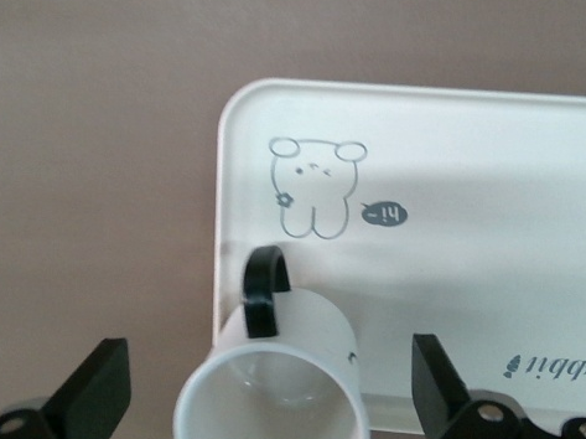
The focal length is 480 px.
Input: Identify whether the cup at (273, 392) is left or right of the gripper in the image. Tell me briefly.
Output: Hmm, left.
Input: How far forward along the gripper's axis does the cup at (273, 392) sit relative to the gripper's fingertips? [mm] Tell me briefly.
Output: That'd be 144 millimetres.
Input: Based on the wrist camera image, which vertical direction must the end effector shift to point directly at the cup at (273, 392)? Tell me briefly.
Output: Move the hand down.
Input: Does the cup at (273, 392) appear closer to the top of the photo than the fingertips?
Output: No.
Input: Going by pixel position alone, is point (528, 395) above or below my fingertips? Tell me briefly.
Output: Point (528, 395) appears below the fingertips in the frame.
